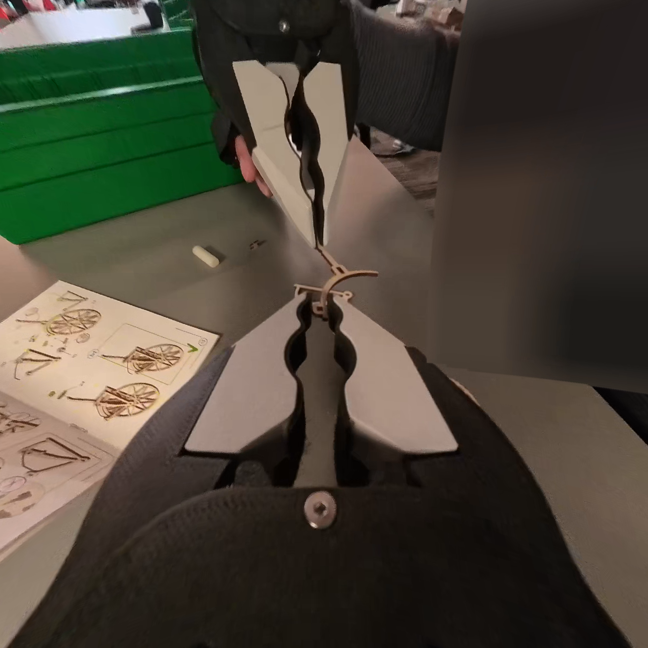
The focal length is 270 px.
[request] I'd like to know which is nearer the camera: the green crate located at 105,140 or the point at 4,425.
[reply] The point at 4,425.
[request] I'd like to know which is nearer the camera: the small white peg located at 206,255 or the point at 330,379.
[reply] The point at 330,379.
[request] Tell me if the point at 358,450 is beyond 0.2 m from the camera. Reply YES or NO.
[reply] NO.
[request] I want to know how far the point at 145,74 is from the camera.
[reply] 35.5 cm.
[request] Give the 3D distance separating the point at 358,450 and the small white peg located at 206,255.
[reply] 22.8 cm.
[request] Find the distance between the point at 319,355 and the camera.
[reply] 19.7 cm.
